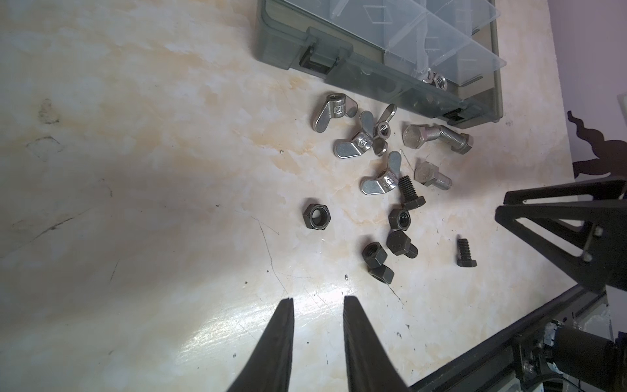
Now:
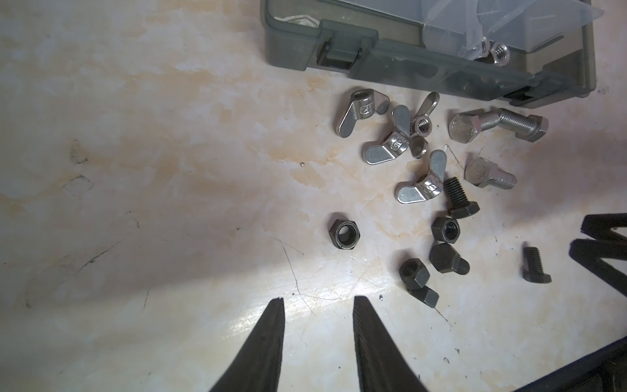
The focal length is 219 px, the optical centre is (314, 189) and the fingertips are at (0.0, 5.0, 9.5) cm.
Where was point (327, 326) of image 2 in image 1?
[297, 302]
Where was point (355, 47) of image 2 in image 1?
[334, 55]
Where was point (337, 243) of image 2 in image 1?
[310, 224]
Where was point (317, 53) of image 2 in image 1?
[300, 56]
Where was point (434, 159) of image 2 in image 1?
[392, 159]
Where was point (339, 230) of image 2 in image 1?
[312, 213]
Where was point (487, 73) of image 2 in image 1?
[431, 93]
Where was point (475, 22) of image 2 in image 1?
[423, 53]
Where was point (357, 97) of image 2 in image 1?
[332, 98]
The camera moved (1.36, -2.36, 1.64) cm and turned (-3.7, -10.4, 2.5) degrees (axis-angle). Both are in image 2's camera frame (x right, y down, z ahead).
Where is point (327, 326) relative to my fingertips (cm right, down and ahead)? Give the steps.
In image 1: (297, 302)
Lens distortion: small
Corrected for the turn = (297, 302) rotated by (3.7, 10.4, -2.5) degrees = (341, 285)
Shift in y = 285 - 326 = -41 px
Pixels from centre = 285 - 189 = 96 px
Depth = (focal length * move down - pixels from centre * move ahead) / shift = (219 * (-2.36) - 96 * 1.64) / (-41) = (-516.84 - 157.44) / (-41) = -674.28 / (-41) = 16.4 cm
Right of the camera: about 0.9 cm
Down from the camera: about 9.6 cm
From the fingertips = (right, down, depth) - fingertips = (0.9, 9.6, 16.4) - (0.0, 5.0, 9.5) = (0.9, 4.6, 6.9) cm
Between the fingers? no
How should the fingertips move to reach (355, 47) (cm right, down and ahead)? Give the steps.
In image 1: (334, 55)
Lens distortion: small
Corrected for the turn = (334, 55) rotated by (3.7, 10.4, -2.5) degrees = (370, 28)
Shift in y = 28 - 47 = -19 px
Pixels from centre = 28 - 189 = -161 px
Depth = (focal length * move down - pixels from centre * move ahead) / shift = (219 * (-2.36) - (-161) * 1.64) / (-19) = (-516.84 - (-264.04)) / (-19) = -252.8 / (-19) = 13.3 cm
Right of the camera: about 2.5 cm
Down from the camera: about -8.1 cm
From the fingertips = (right, down, depth) - fingertips = (2.5, -8.1, 13.3) - (0.0, 5.0, 9.5) = (2.5, -13.1, 3.8) cm
Between the fingers? no
